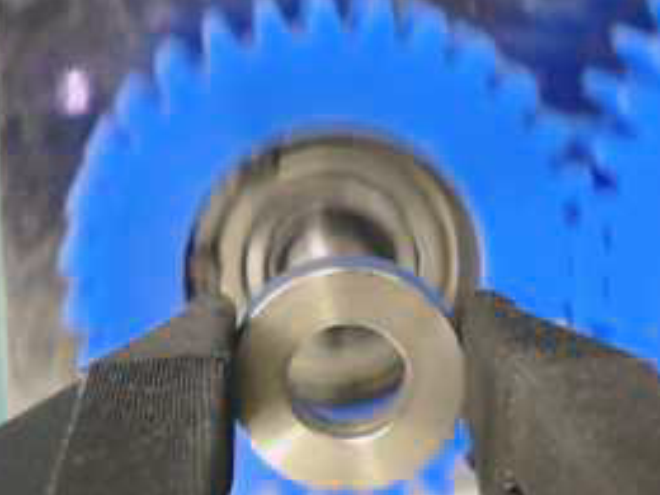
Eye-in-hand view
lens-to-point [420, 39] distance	19 centimeters
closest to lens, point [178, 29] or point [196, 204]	point [196, 204]
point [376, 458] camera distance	17 centimeters
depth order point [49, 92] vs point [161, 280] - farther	point [49, 92]
